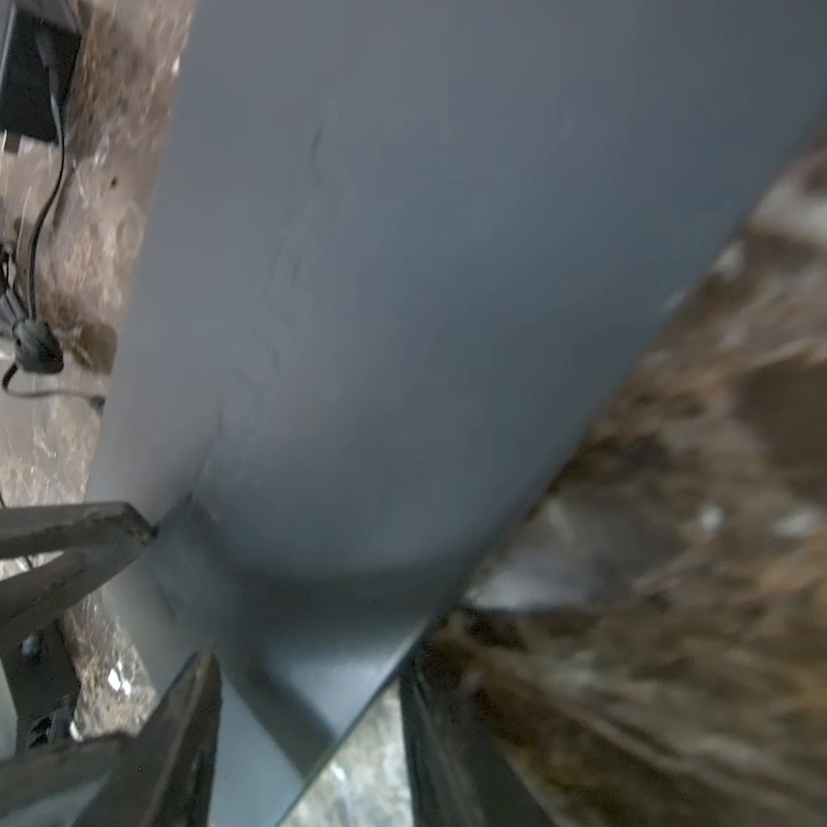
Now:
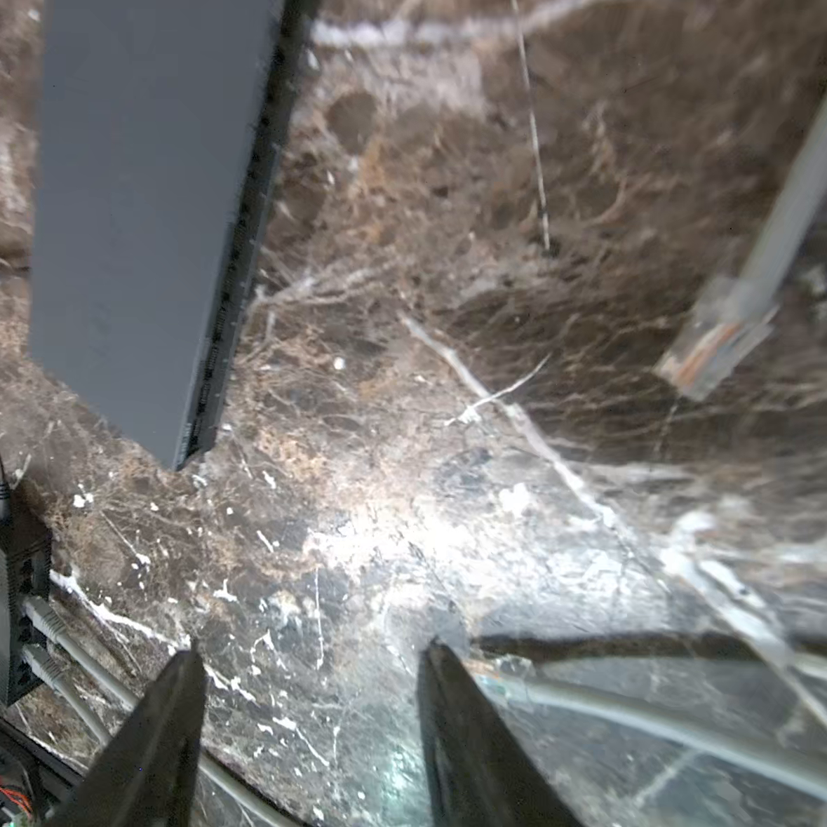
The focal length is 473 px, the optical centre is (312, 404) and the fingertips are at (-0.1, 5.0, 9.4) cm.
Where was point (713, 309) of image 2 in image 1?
out of view
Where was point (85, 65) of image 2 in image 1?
[220, 159]
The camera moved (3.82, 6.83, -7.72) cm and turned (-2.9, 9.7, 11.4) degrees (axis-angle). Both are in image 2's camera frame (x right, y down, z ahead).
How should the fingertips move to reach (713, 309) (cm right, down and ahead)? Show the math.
Match in image 1: out of view, so can't triangulate
Estimated depth ~ 9.6 cm
Right of the camera = (x - centre x) * depth / focal length = (713 - 312) * 9.6 / 473 = 8.1 cm
Down from the camera = (y - centre y) * depth / focal length = (309 - 404) * 9.6 / 473 = -1.9 cm
From the fingertips = (right, down, depth) - fingertips = (8.1, -1.9, 9.6) - (-0.1, 5.0, 9.4) = (8.2, -6.9, 0.2) cm
Is that point where the fingertips would close? no
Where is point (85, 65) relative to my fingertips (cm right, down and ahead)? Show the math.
Match in image 1: (220, 159)
Lens distortion: small, but non-square pixels can throw off triangulation
Estimated depth ~ 16.1 cm
Right of the camera ~ -7.8 cm
Down from the camera ~ -10.8 cm
From the fingertips = (right, down, depth) - fingertips = (-7.8, -10.8, 16.1) - (-0.1, 5.0, 9.4) = (-7.7, -15.8, 6.7) cm
Is that point where the fingertips would close? no
